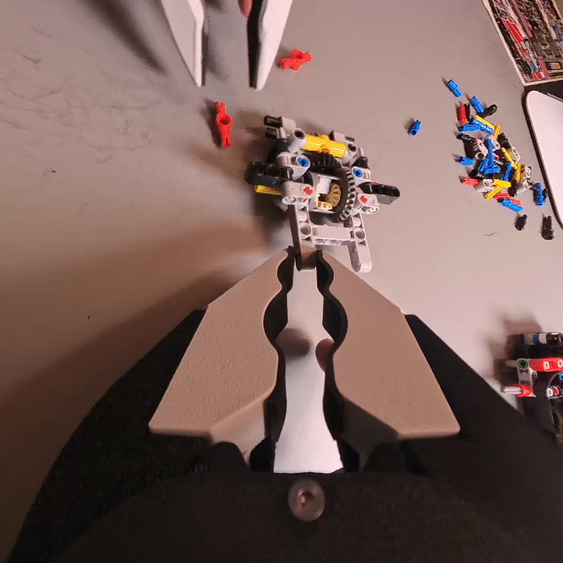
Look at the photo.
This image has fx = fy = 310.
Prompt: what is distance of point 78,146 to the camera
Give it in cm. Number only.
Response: 14.2

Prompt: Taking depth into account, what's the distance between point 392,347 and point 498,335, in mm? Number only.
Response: 183

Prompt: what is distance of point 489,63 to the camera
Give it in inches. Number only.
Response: 11.5

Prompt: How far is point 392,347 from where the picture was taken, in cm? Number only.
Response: 8.0

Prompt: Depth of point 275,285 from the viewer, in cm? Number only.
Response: 10.7

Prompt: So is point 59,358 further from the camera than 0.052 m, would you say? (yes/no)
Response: Yes.

